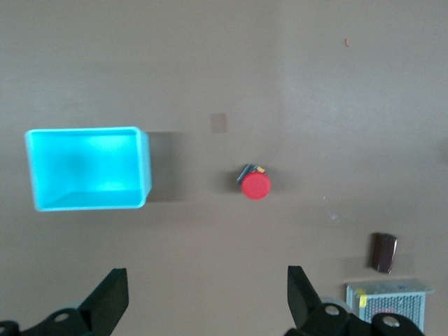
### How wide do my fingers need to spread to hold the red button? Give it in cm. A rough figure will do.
4 centimetres

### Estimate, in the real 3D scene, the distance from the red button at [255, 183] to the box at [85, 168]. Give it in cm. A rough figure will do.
27 centimetres

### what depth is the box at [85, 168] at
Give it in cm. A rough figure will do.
43 centimetres

